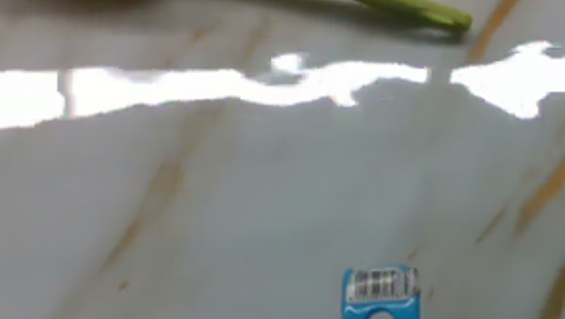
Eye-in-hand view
[request] Let me know the depth of the point at <186, 180>.
[reply] 33.7 centimetres
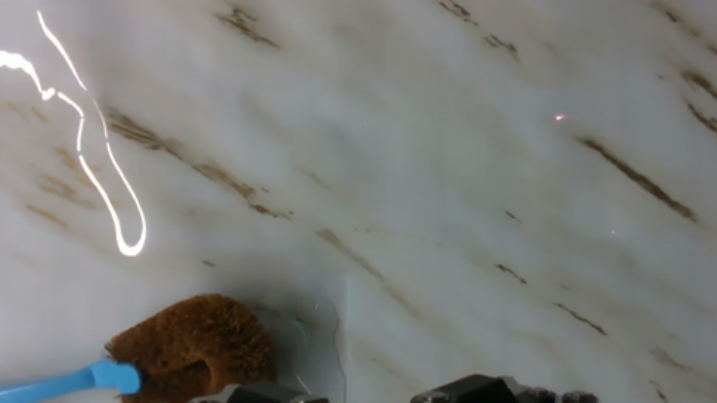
[request] Let me know the depth of the point at <40, 6>.
[reply] 42.5 centimetres
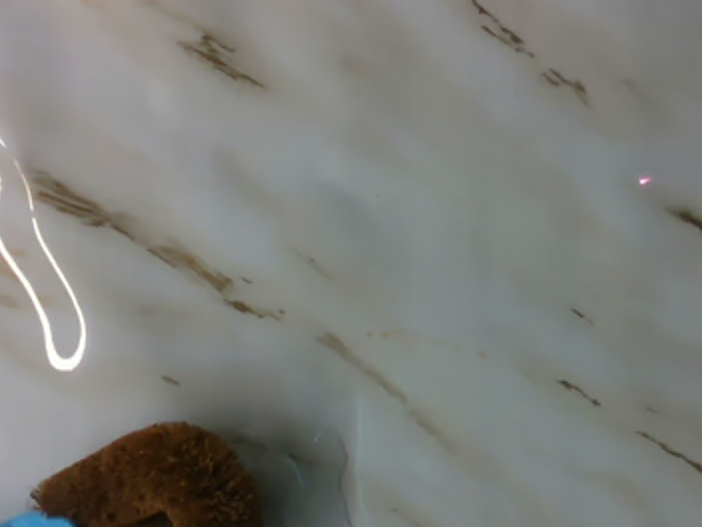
[request] Let me know the depth of the point at <296, 98>.
[reply] 42.5 centimetres
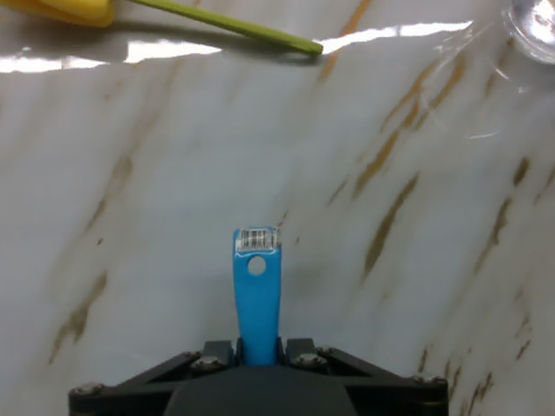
[request] Let me know the depth of the point at <502, 38>.
[reply] 33.8 centimetres
